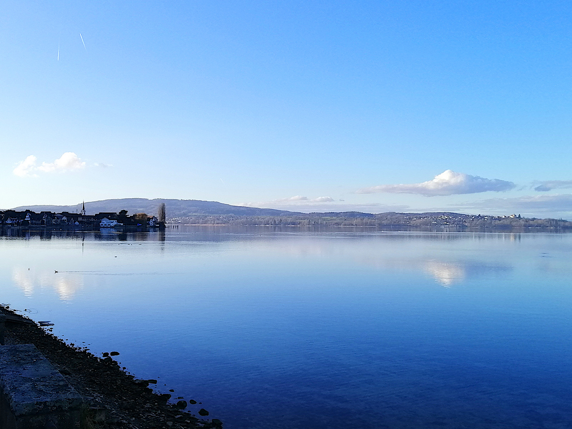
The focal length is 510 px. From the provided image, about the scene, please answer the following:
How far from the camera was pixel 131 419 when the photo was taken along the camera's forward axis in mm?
8880

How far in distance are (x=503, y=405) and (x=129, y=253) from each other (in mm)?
53080

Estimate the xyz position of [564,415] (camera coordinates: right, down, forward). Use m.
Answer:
(5.65, 4.09, 10.58)

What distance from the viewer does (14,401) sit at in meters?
4.80

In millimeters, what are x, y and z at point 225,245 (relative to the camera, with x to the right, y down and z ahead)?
(-9408, 4775, 78655)

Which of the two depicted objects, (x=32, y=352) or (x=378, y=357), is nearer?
(x=32, y=352)

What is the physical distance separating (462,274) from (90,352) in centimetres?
3007

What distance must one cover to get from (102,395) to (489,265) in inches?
1664

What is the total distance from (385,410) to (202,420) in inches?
145

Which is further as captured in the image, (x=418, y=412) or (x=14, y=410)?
(x=418, y=412)

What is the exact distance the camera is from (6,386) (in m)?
5.10

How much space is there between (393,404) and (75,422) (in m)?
7.45

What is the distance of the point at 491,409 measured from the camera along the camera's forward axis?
10685 mm

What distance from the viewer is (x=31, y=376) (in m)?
5.28

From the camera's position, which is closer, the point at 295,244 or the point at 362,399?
the point at 362,399

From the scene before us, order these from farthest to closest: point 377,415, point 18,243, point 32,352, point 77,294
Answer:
point 18,243, point 77,294, point 377,415, point 32,352

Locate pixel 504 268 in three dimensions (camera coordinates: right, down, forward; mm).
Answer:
(18263, 4534, 43506)

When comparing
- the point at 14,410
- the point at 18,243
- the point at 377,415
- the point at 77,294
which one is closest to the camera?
the point at 14,410

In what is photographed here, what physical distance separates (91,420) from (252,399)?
4520 millimetres

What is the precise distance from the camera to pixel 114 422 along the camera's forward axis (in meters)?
8.22

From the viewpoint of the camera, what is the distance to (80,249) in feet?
214

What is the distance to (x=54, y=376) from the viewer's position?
5343mm

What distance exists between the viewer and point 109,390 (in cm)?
1053
